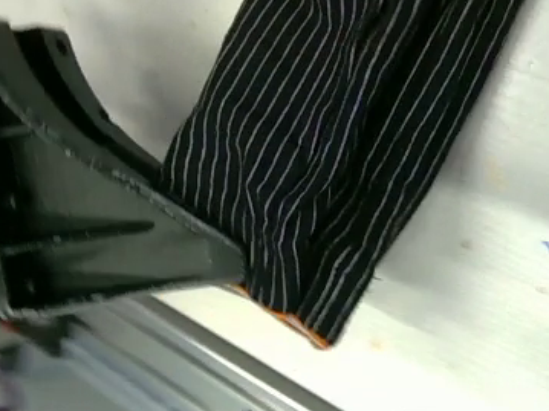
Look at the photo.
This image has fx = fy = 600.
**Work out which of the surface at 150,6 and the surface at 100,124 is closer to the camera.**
surface at 100,124

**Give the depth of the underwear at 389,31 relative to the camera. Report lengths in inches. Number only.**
7.7

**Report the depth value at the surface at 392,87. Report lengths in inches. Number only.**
8.1

